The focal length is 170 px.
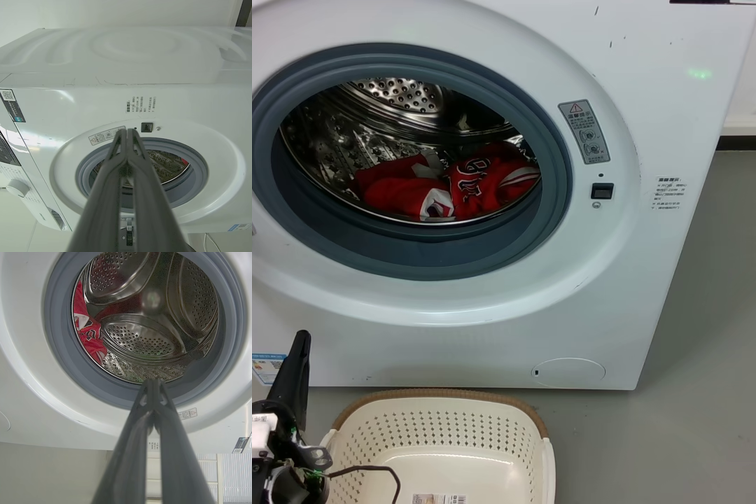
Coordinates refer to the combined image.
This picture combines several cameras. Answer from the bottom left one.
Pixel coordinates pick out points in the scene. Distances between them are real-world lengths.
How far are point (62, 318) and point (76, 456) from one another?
98.8 centimetres

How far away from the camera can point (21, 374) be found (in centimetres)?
38.4

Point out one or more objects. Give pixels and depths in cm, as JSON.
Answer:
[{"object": "clothes", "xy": [88, 336], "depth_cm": 50.0}]

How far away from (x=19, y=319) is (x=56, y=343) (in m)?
0.072

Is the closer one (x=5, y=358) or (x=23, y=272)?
(x=23, y=272)

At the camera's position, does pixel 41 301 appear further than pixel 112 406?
No

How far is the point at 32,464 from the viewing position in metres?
0.767

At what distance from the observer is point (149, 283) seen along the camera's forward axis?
0.592 m

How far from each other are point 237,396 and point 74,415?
1.209 feet

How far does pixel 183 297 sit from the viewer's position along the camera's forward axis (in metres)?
0.591

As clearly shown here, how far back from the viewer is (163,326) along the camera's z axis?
680mm

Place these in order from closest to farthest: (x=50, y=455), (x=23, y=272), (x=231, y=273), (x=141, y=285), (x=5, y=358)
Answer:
(x=231, y=273) → (x=23, y=272) → (x=5, y=358) → (x=141, y=285) → (x=50, y=455)

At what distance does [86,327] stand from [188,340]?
42.1 centimetres

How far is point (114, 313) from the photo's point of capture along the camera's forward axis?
0.689m

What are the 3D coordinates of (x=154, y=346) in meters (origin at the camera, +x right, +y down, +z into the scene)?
(0.121, -0.139, 0.744)

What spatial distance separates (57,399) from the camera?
425 millimetres

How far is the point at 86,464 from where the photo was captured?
123.2 cm

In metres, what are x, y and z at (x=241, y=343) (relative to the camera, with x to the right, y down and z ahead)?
(0.203, -0.061, 0.276)
